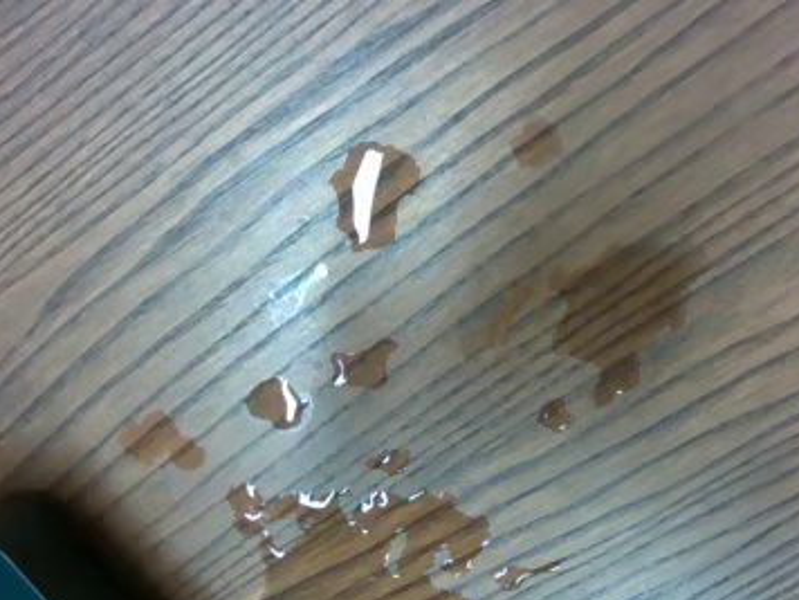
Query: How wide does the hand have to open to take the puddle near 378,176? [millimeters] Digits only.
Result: 21
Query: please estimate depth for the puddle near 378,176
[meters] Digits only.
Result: 0.210
